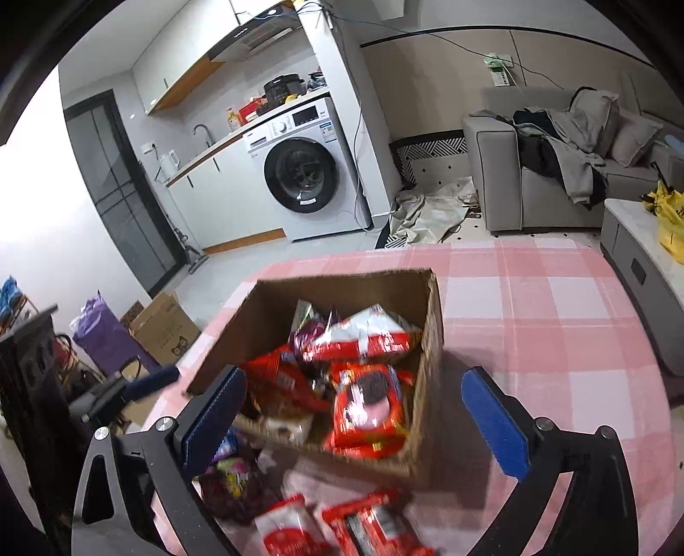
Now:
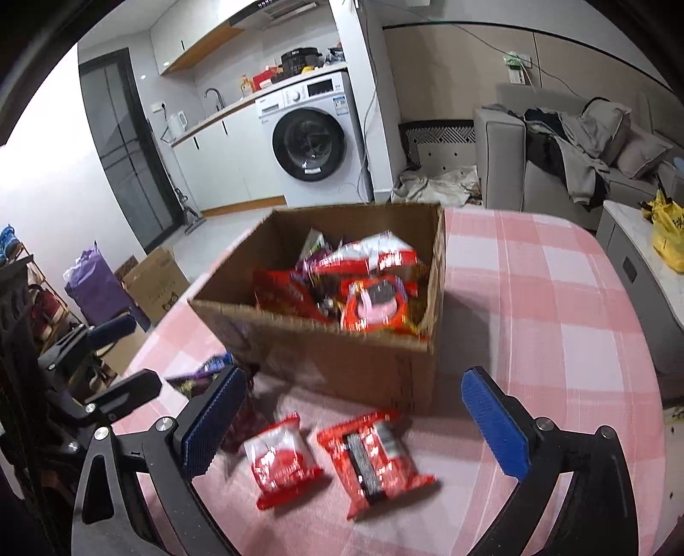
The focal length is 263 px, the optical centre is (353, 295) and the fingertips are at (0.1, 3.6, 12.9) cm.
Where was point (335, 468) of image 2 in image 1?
[340, 544]
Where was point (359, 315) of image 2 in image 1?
[350, 416]
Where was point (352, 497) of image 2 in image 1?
out of view
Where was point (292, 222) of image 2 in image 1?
[279, 294]
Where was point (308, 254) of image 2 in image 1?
[298, 328]
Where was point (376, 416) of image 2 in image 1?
[375, 499]
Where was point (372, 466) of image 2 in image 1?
[373, 546]
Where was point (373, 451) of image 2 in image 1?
[373, 532]
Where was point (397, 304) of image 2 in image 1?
[390, 405]
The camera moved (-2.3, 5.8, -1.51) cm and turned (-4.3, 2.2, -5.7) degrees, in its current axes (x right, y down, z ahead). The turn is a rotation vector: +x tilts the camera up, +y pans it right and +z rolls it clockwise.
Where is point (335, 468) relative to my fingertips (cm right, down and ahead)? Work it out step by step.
In image 1: (340, 544)
Lens distortion: too large to triangulate
Depth by eye ≈ 17.1 cm
Right of the camera ≈ -1.4 cm
Down from the camera ≈ 13.3 cm
Offset = (right, down, depth) − fingertips = (-1.4, 13.3, 17.1) − (0.1, 3.6, 12.9) = (-1.5, 9.7, 4.2) cm
Between the fingers? no
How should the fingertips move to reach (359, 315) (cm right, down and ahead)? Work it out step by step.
In image 1: (350, 416)
Lens distortion: too large to triangulate
Depth by eye ≈ 20.2 cm
Right of the camera = (x − centre x) × depth / focal length = (359 − 353) × 20.2 / 263 = 0.5 cm
Down from the camera = (y − centre y) × depth / focal length = (315 − 295) × 20.2 / 263 = 1.5 cm
Offset = (right, down, depth) − fingertips = (0.5, 1.5, 20.2) − (0.1, 3.6, 12.9) = (0.4, -2.1, 7.3) cm
Between the fingers? no
